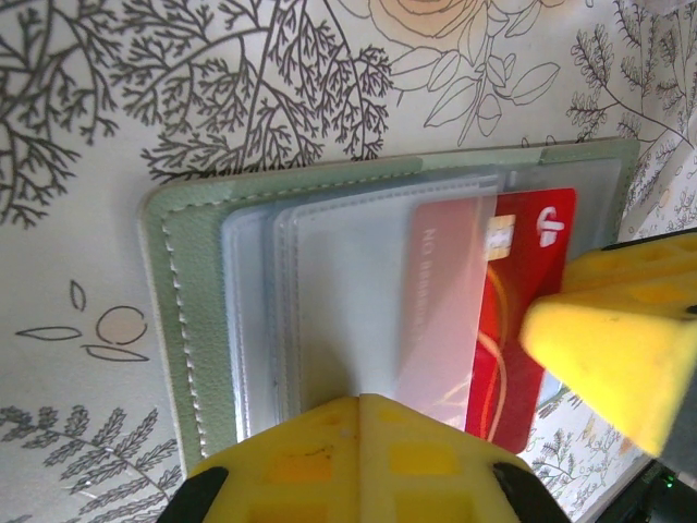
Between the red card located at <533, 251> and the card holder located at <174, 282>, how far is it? The card holder located at <174, 282> and the red card located at <533, 251> sit about 8.6 centimetres from each other.
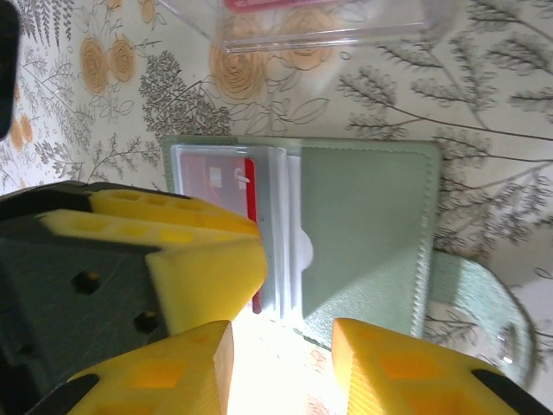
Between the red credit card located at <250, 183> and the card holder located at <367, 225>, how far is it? The card holder located at <367, 225> and the red credit card located at <250, 183> sit about 6.0 centimetres from each other.
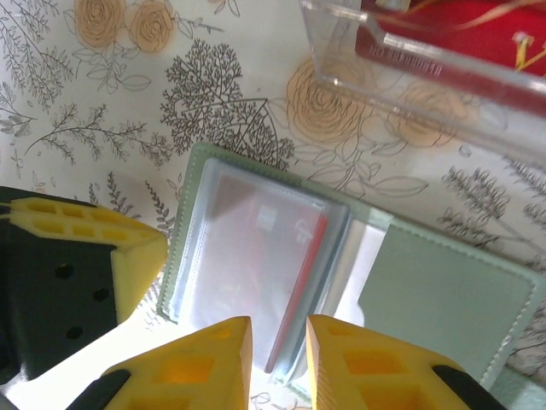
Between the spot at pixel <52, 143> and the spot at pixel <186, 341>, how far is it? The spot at pixel <186, 341> and the spot at pixel <52, 143> sit about 20.8 centimetres from each other.
